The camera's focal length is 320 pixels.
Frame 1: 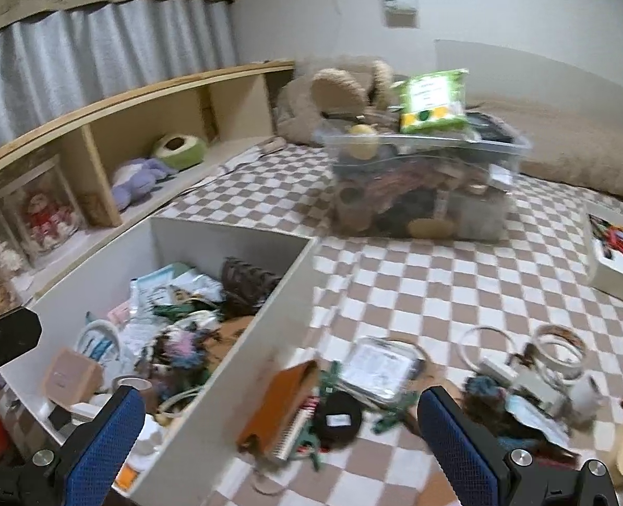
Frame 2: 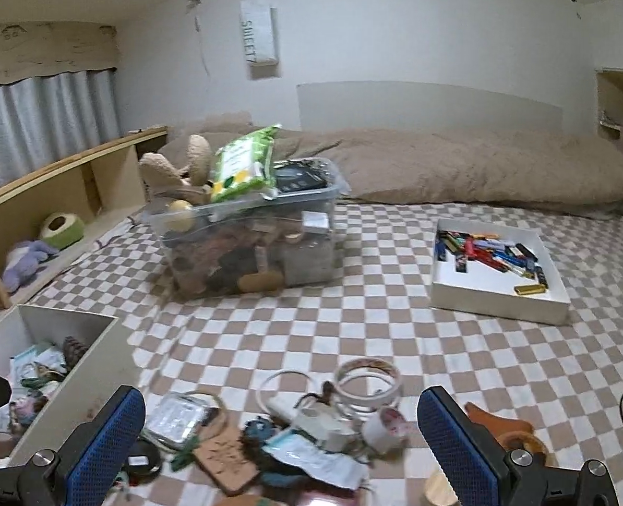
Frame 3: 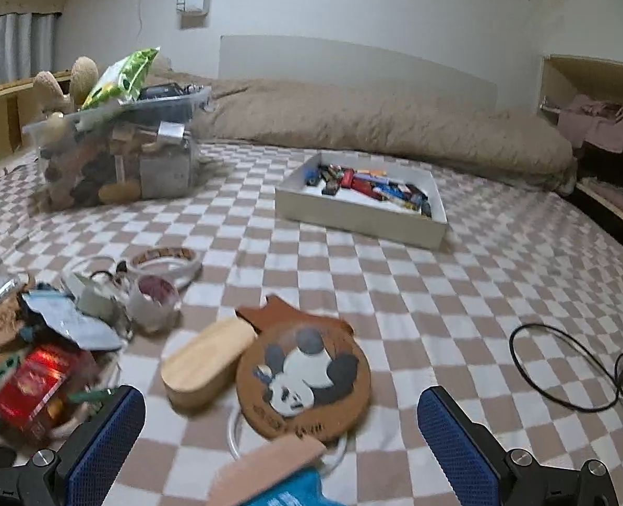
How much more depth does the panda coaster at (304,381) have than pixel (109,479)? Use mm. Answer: 151 mm
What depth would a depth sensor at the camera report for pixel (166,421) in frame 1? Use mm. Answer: 225 mm
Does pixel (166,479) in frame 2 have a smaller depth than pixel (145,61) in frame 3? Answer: yes
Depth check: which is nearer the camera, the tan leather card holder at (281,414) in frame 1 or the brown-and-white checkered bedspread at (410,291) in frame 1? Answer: the tan leather card holder
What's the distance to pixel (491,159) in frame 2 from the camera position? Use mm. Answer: 884 mm
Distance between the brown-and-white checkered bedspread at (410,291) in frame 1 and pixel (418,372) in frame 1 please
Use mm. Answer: 157 mm
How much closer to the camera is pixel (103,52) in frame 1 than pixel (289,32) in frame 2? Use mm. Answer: 357 mm
